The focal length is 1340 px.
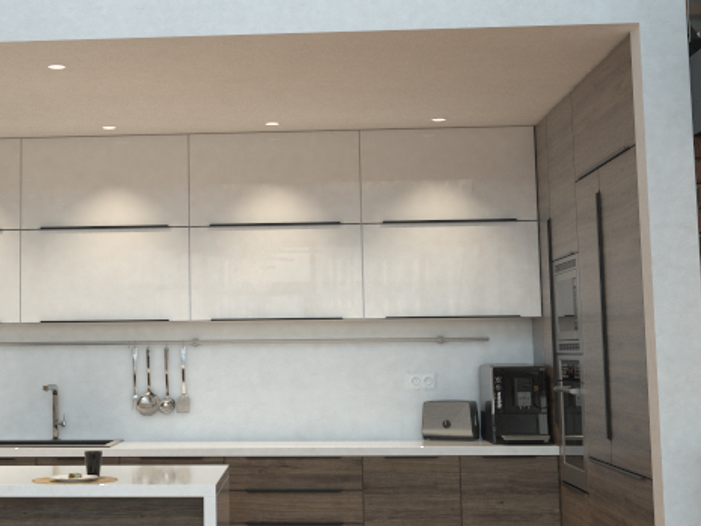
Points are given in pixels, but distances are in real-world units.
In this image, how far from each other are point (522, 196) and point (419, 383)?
43.0 inches

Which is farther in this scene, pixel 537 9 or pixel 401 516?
pixel 401 516

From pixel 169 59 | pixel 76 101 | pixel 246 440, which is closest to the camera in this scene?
pixel 169 59

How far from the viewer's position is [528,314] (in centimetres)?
670

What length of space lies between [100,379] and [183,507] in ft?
7.55

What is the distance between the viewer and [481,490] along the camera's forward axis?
6.37 meters

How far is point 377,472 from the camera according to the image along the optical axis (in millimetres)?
6363

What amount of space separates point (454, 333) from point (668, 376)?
2.44 meters

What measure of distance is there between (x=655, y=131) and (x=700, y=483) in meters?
1.17

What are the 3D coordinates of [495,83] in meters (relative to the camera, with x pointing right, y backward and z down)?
(0.60, -5.68, -0.75)

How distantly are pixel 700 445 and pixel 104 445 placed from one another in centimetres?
294

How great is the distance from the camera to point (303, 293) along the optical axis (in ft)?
21.9

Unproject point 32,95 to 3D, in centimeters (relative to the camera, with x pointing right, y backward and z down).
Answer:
(-136, -560, -72)

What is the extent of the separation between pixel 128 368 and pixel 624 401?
2.83 metres

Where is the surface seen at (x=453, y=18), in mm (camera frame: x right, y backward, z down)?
(353, -4673, -847)

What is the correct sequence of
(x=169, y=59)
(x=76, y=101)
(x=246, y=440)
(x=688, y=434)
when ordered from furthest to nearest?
(x=246, y=440) → (x=76, y=101) → (x=169, y=59) → (x=688, y=434)

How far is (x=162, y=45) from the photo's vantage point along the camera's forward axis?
15.6 feet

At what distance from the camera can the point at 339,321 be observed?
22.9ft

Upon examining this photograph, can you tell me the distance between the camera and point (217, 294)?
21.8 feet

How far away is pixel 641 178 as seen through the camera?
4.74m

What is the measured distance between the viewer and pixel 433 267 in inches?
264

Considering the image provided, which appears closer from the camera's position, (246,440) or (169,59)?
(169,59)
